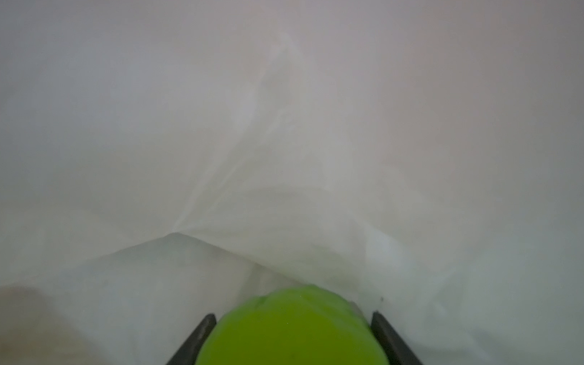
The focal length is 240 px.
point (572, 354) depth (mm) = 108
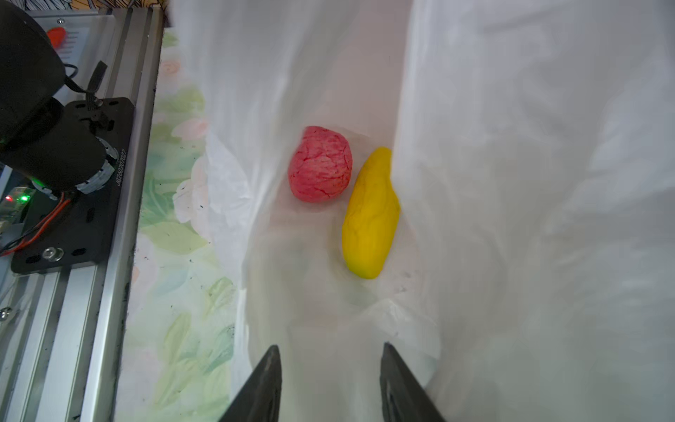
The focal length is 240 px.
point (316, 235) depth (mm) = 242
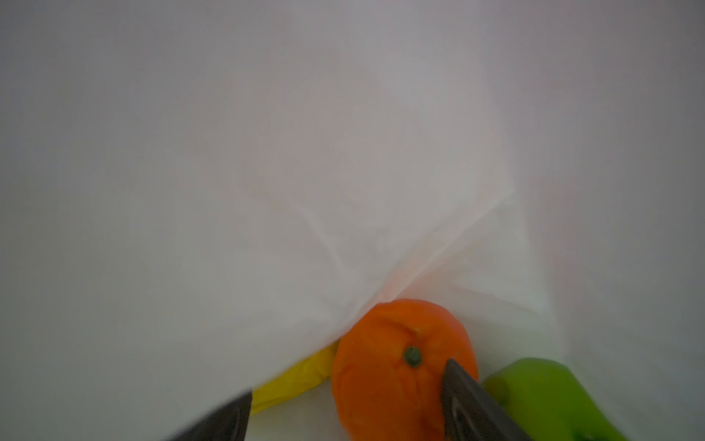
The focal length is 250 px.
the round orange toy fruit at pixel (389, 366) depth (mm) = 102
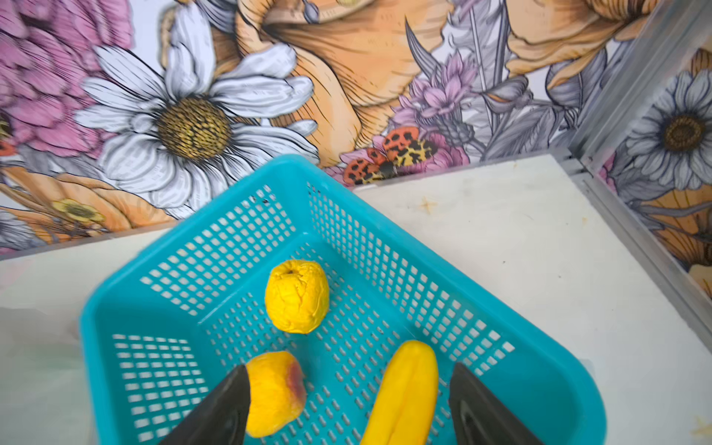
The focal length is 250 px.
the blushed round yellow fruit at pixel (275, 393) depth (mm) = 212
